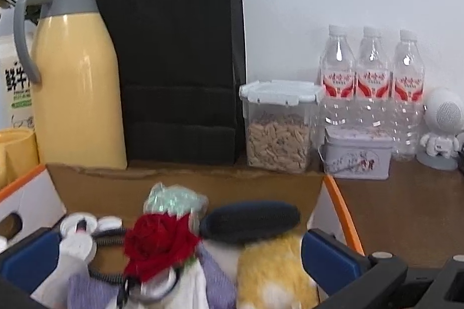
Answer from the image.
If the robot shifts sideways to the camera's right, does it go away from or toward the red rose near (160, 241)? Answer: Away from
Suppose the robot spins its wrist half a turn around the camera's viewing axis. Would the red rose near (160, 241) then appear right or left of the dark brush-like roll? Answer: Right
